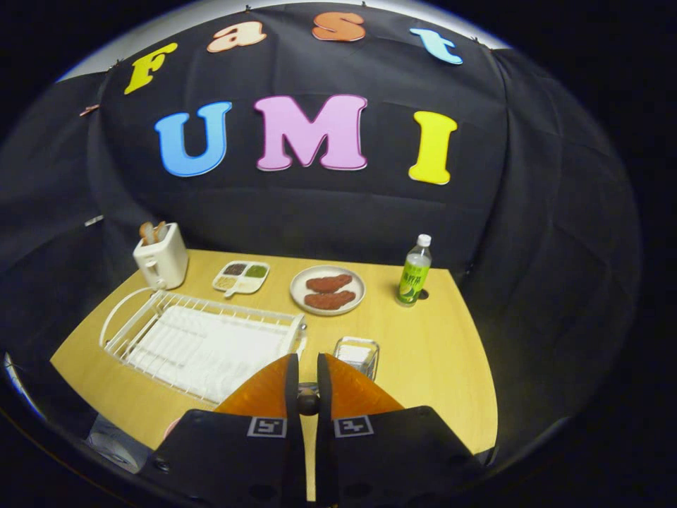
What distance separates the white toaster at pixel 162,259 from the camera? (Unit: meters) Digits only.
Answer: 0.482
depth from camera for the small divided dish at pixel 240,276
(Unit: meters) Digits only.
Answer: 0.610
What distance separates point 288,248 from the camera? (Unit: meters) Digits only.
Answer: 0.826
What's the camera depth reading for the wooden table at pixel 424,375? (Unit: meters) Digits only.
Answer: 0.370
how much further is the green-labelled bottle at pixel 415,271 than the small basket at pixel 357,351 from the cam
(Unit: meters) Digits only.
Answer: 0.147
